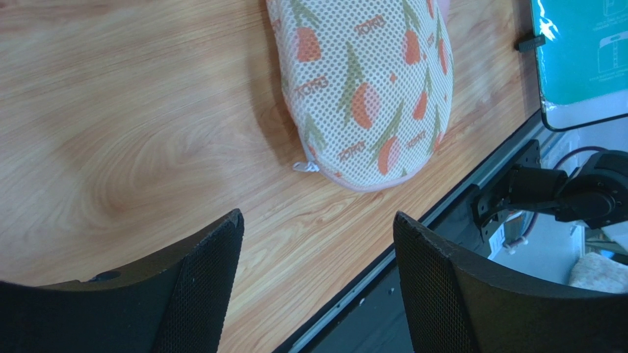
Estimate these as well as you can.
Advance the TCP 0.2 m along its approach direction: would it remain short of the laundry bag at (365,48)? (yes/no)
no
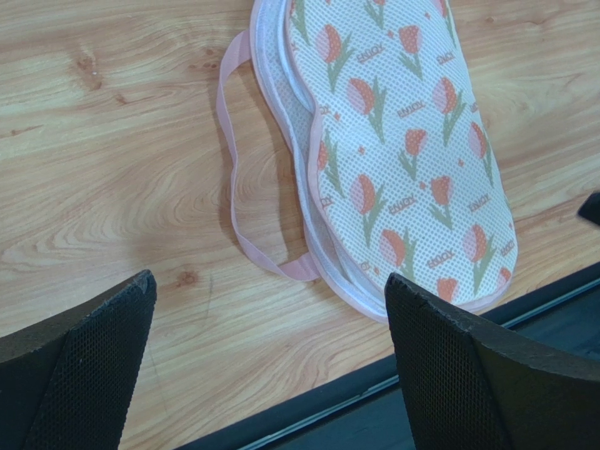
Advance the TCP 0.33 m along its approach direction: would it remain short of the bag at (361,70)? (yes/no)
no
